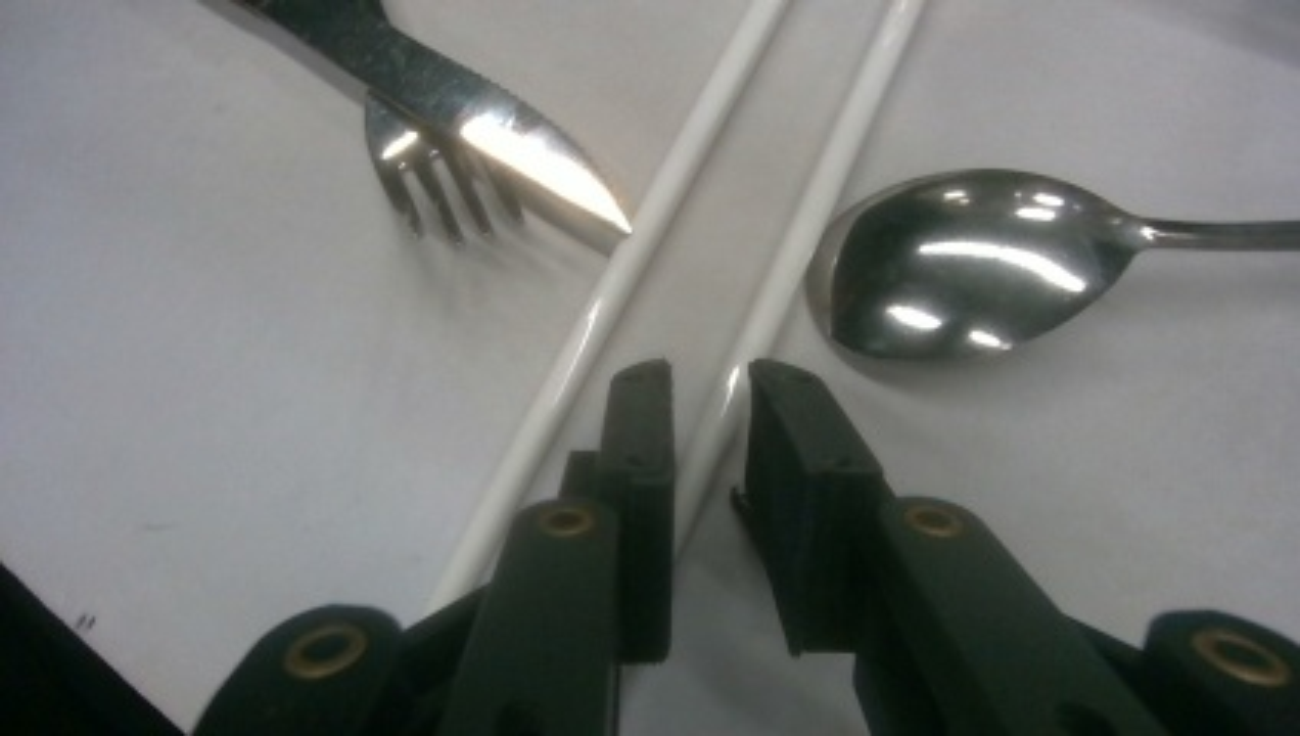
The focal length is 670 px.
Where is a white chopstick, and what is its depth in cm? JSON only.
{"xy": [547, 409], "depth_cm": 11.8}
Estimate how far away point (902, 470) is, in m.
0.112
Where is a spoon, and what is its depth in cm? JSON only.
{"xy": [976, 253], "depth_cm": 11.6}
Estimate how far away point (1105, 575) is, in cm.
10.5
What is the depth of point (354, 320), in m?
0.126
